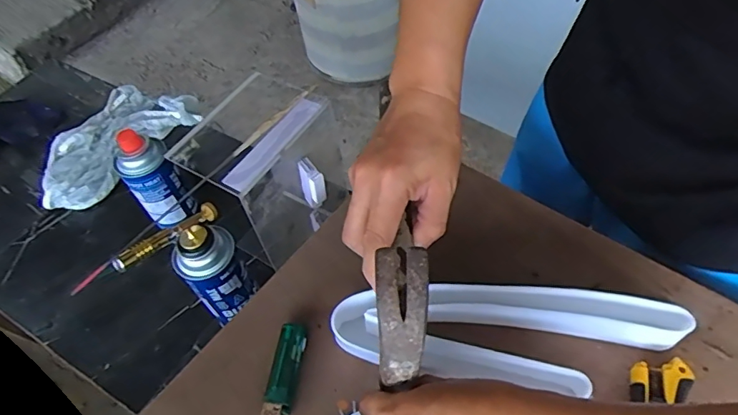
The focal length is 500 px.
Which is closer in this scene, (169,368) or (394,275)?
(394,275)

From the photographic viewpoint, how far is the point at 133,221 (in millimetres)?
781

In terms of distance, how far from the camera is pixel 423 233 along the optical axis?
0.390m

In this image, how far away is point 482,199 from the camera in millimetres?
530

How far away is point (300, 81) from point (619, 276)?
4.784 ft

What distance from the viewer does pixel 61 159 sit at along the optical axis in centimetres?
79.3

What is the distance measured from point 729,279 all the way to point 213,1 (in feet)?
6.950

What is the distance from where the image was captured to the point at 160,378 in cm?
63.3

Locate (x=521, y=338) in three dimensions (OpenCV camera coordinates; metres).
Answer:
(0.131, 0.112, 0.434)

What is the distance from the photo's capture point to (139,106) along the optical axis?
2.870 ft

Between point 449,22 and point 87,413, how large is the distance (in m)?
1.272

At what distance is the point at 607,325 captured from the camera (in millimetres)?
414

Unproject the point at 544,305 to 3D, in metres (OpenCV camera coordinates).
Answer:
(0.147, 0.082, 0.423)

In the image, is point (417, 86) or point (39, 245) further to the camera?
point (39, 245)

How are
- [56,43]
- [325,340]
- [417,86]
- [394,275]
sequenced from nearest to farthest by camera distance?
[394,275], [417,86], [325,340], [56,43]

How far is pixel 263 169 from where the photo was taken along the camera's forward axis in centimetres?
52.6

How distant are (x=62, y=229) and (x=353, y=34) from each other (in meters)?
1.018

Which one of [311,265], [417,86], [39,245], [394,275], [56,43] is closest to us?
[394,275]

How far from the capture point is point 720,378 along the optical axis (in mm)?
402

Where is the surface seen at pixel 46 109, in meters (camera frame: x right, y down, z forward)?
(-0.581, -0.177, 0.907)

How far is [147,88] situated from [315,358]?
1670 mm

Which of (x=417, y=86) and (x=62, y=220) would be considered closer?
(x=417, y=86)

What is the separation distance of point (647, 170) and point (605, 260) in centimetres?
9.0
